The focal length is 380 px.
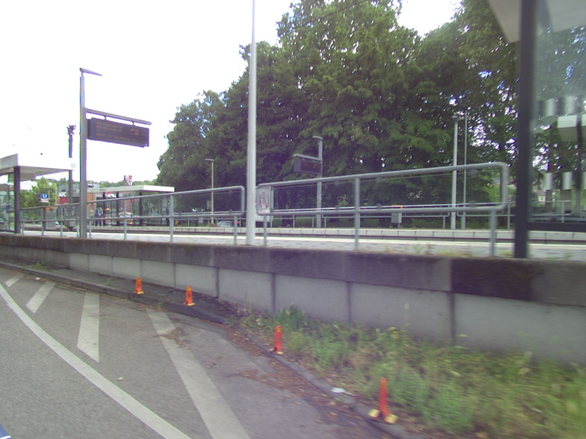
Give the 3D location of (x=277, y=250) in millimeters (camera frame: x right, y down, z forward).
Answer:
(-217, 418, 5149)

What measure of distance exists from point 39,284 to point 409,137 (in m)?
20.3

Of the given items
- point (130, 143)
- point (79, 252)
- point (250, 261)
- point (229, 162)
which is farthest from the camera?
point (229, 162)

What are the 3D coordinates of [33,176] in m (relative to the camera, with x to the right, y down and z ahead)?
(-11.55, -1.88, 16.08)

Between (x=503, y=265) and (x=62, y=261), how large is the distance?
34.3ft

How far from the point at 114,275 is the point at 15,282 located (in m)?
3.05

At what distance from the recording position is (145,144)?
10.6m

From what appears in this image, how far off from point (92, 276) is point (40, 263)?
369 cm

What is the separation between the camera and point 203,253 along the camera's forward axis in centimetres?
610

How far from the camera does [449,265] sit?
385cm

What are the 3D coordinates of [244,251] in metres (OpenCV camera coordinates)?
(-0.71, 0.46, 5.51)

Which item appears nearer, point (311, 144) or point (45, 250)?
point (45, 250)

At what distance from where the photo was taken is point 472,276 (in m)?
3.70

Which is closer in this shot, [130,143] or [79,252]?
[79,252]

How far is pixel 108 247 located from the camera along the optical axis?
8088mm

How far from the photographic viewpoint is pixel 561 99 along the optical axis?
3.49m

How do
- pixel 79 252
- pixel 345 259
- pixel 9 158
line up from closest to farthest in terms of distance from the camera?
pixel 345 259 < pixel 79 252 < pixel 9 158

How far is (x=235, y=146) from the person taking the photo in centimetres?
3456

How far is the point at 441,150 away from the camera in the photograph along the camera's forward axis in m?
27.5

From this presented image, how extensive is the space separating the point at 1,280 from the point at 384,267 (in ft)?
33.5

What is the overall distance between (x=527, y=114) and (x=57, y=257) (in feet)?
36.3

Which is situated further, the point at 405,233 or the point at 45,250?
the point at 405,233

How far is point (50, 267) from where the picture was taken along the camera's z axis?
10.4 m
